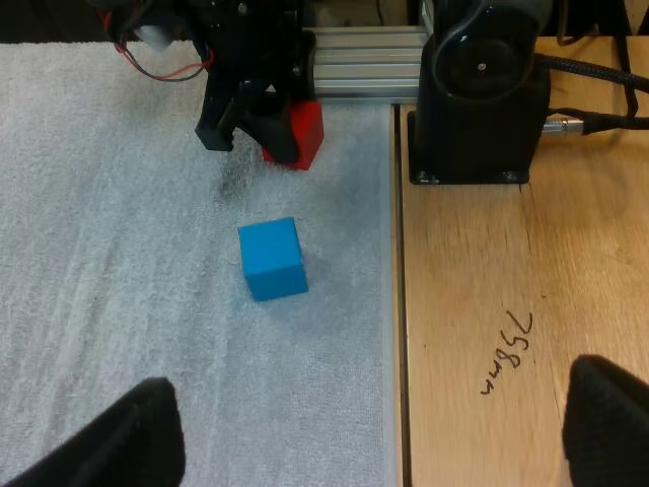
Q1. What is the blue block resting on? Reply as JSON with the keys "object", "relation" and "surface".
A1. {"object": "blue block", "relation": "on", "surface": "light grey cloth"}

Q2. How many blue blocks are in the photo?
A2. There is one blue block.

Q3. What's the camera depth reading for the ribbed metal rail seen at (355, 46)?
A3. approx. 55.4 centimeters

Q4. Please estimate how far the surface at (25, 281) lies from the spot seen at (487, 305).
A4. approx. 33.3 centimeters

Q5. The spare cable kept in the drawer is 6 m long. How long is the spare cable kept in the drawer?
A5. 6 m long

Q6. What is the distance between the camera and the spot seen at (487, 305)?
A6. approx. 43.0 centimeters

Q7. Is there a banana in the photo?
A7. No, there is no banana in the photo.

